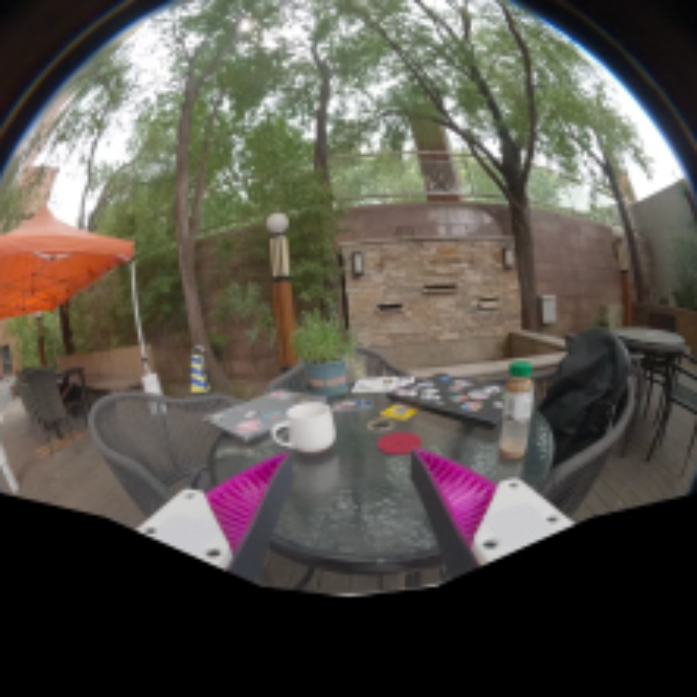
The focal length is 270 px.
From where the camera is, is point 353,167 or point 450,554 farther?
point 353,167

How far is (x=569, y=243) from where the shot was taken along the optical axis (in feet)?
10.738

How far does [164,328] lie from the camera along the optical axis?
3.476m

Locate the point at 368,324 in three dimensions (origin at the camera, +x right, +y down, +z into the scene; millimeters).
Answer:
(268, -309, 3587)

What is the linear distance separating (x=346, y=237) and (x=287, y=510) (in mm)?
3523

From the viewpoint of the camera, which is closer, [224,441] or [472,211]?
[224,441]

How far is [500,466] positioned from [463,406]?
0.774 ft

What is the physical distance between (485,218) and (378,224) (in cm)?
161.4

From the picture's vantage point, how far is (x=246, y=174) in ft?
9.808

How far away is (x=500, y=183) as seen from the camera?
294.7cm

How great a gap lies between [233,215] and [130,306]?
2080 mm

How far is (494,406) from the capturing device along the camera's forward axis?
0.565m

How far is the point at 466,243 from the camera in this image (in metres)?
3.348

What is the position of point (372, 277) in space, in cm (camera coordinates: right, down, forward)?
(30.4, -91.2, 346.3)

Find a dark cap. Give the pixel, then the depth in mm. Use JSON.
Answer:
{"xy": [522, 368], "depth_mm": 373}

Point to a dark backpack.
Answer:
(585, 400)

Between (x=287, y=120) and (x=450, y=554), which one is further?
(x=287, y=120)

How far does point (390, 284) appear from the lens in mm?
3469

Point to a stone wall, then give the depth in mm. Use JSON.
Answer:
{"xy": [431, 287], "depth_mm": 3459}

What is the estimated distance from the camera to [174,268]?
302.6cm

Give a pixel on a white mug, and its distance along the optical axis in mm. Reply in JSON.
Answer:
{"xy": [306, 428], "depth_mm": 494}

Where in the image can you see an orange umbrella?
(54, 262)

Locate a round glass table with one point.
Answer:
(350, 516)
